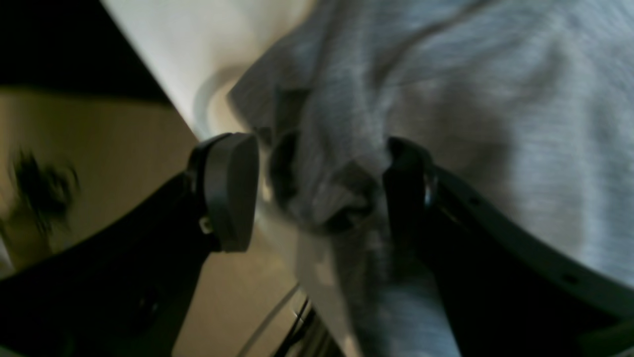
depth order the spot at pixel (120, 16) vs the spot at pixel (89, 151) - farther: The spot at pixel (89, 151)
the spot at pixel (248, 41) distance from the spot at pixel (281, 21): 25 millimeters
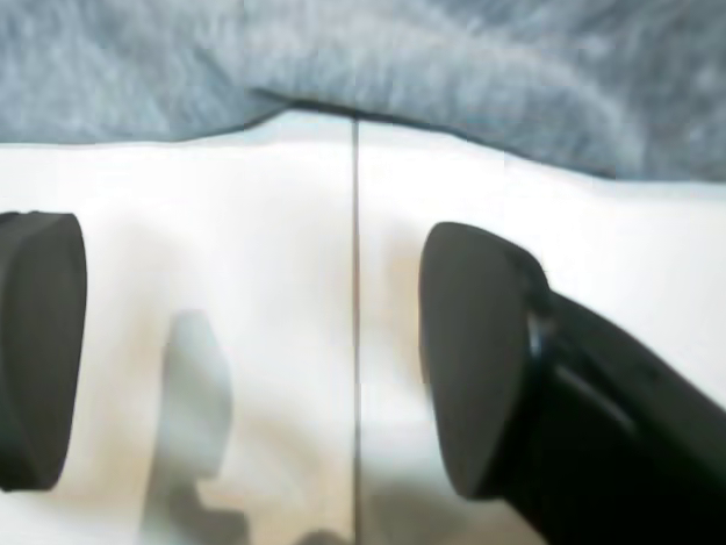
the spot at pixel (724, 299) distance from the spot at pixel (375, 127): 89 millimeters
